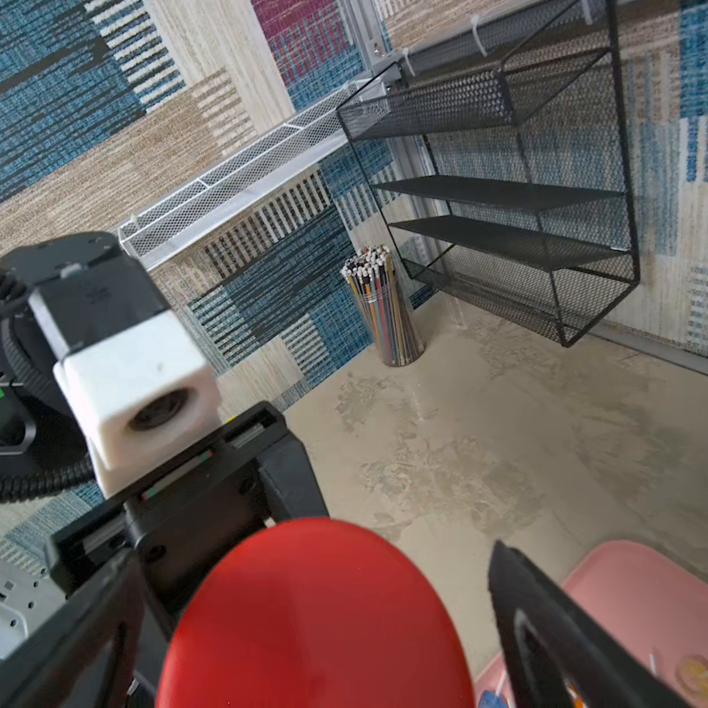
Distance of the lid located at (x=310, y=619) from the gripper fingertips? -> The lid located at (x=310, y=619) is 0.012 m away.
